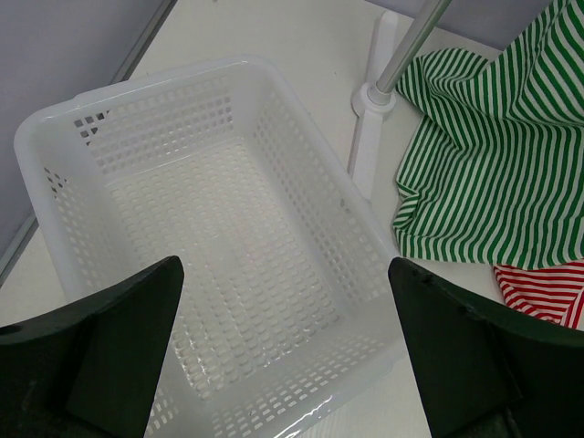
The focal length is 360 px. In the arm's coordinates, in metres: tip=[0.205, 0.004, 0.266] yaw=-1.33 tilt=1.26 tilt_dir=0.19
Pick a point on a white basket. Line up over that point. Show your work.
White basket: at (202, 163)
Going straight down, the gripper lands at: (250, 329)
Offset right in the picture ≈ -0.071 m
Offset up in the picture ≈ 0.197 m
Picture right, in the arm's axes = (cos(yaw), sin(yaw)) = (cos(-1.33), sin(-1.33)) = (0.238, -0.971)
Picture up, in the arm's axes = (-sin(yaw), cos(yaw)) = (0.971, 0.238)
Move = offset right * picture right + offset up * picture up = -0.071 * (0.238, -0.971) + 0.197 * (0.971, 0.238) = (0.174, 0.116) m
Target = tip + move = (0.205, 0.004) + (0.174, 0.116) = (0.379, 0.120) m
Length of the move = sqrt(0.174^2 + 0.116^2) = 0.209 m
Lined up before moving (within 0.02 m)? 0.209 >= 0.02, so no
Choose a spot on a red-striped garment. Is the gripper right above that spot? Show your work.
Red-striped garment: at (548, 294)
Going straight down, the gripper lands at: (250, 329)
Offset right in the picture ≈ 0.363 m
Offset up in the picture ≈ 0.048 m
Picture right, in the arm's axes = (cos(yaw), sin(yaw)) = (cos(-1.33), sin(-1.33)) = (0.238, -0.971)
Picture up, in the arm's axes = (-sin(yaw), cos(yaw)) = (0.971, 0.238)
Move = offset right * picture right + offset up * picture up = 0.363 * (0.238, -0.971) + 0.048 * (0.971, 0.238) = (0.133, -0.341) m
Target = tip + move = (0.205, 0.004) + (0.133, -0.341) = (0.338, -0.337) m
Length of the move = sqrt(0.133^2 + (-0.341)^2) = 0.366 m
Lined up (within 0.02 m)? 0.366 >= 0.02, so no
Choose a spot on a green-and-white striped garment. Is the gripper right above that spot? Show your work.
Green-and-white striped garment: at (491, 180)
Going straight down, the gripper lands at: (250, 329)
Offset right in the picture ≈ 0.295 m
Offset up in the picture ≈ 0.186 m
Picture right, in the arm's axes = (cos(yaw), sin(yaw)) = (cos(-1.33), sin(-1.33)) = (0.238, -0.971)
Picture up, in the arm's axes = (-sin(yaw), cos(yaw)) = (0.971, 0.238)
Move = offset right * picture right + offset up * picture up = 0.295 * (0.238, -0.971) + 0.186 * (0.971, 0.238) = (0.251, -0.242) m
Target = tip + move = (0.205, 0.004) + (0.251, -0.242) = (0.456, -0.238) m
Length of the move = sqrt(0.251^2 + (-0.242)^2) = 0.349 m
Lined up (within 0.02 m)? 0.349 >= 0.02, so no
